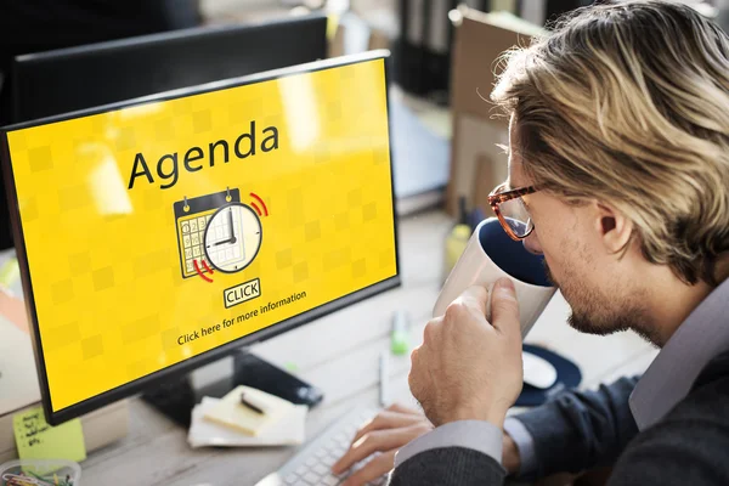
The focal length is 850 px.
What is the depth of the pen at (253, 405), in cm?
126.8
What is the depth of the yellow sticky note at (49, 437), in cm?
113.6
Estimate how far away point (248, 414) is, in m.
1.254
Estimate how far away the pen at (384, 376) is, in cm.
138.2
